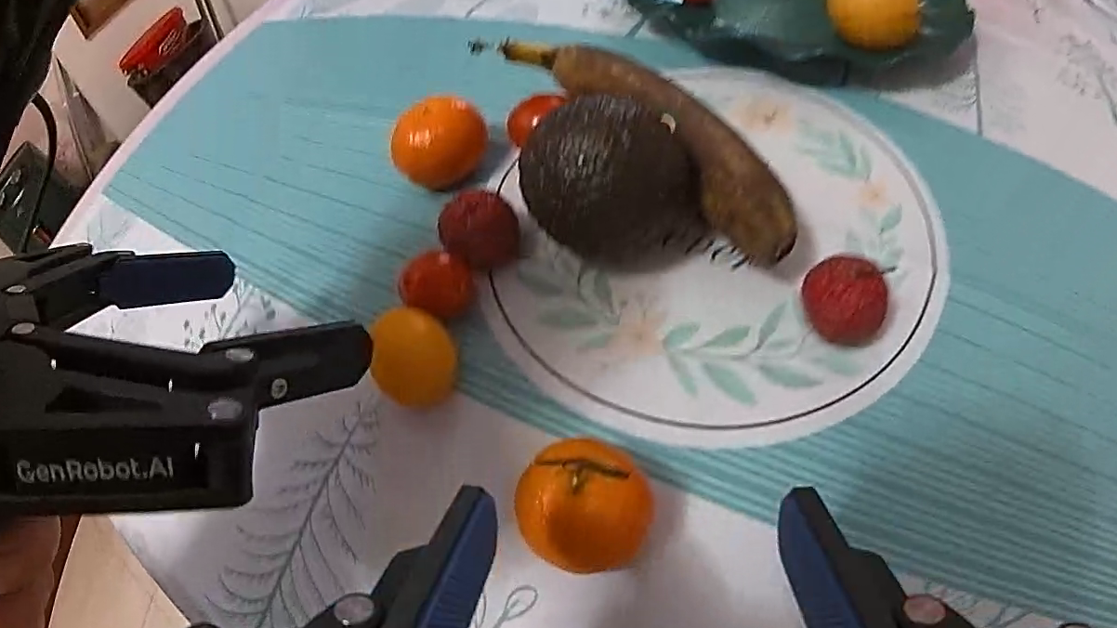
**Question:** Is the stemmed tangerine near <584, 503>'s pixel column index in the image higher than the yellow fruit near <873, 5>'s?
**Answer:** No

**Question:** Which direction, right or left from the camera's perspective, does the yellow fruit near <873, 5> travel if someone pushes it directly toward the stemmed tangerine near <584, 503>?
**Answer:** Left

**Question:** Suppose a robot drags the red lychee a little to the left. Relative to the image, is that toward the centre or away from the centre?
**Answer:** Toward the centre

